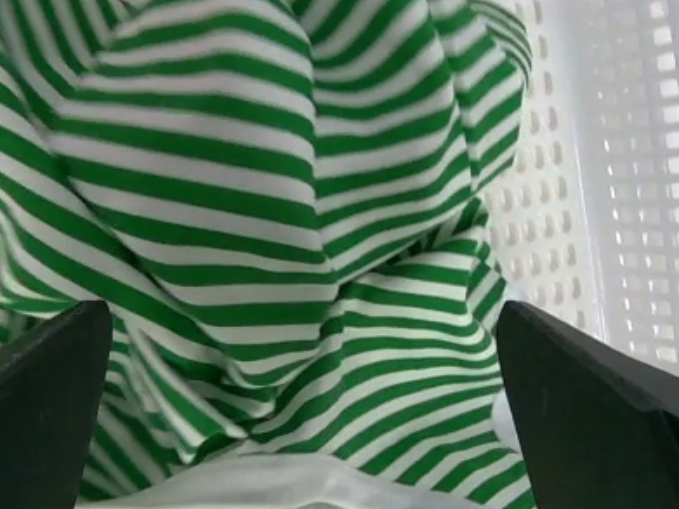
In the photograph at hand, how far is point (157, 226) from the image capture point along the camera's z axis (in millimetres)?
157

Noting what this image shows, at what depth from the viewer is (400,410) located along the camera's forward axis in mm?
218

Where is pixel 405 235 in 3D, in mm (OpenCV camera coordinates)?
(18, -5, 191)

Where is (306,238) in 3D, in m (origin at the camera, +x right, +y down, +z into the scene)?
(-0.008, -0.004, 0.160)

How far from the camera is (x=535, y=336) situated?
5.12 inches

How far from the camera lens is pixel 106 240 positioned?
0.530 ft

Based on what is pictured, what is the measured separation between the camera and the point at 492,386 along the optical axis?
0.23m

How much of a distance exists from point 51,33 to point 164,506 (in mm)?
130

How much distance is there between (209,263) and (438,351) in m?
0.09

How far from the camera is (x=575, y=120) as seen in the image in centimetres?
31.5

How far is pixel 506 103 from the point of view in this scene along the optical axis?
0.644ft

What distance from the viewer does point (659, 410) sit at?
0.09 meters

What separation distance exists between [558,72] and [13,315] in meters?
0.25

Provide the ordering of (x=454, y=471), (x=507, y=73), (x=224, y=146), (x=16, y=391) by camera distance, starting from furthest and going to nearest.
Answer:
(x=454, y=471) > (x=507, y=73) > (x=224, y=146) > (x=16, y=391)

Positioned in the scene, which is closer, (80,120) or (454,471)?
(80,120)

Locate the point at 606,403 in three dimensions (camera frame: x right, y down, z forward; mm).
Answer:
(38, 21, 100)

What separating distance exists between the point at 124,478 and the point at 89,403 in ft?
0.19

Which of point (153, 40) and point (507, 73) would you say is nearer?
point (153, 40)

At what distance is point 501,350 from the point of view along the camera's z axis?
154 mm

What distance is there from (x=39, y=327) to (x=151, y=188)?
0.142 feet

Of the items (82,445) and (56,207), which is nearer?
(82,445)

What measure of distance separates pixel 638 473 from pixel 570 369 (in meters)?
0.02

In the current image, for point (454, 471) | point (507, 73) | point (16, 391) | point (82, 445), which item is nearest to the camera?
point (16, 391)
